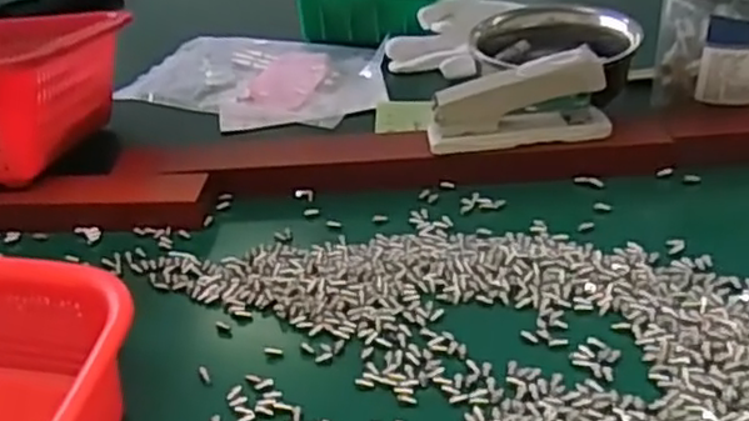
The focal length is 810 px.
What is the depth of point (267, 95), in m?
0.75
